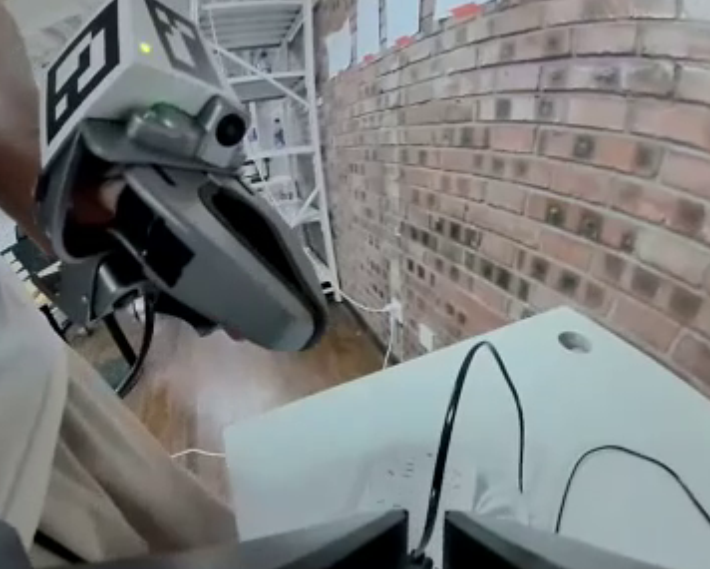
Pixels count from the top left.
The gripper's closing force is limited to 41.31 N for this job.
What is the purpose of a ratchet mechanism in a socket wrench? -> It allows the handle to swing back without turning the fastener, so that the socket need not be removed and refitted after each stroke.
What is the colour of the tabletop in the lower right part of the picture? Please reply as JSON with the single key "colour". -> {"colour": "white"}
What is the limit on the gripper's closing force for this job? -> 41.31 N
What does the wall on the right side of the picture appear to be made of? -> Brick
I'm checking: the spot at column 389, row 476 further than 48 cm from the camera? -> Nope
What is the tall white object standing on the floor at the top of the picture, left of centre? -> A shelving unit
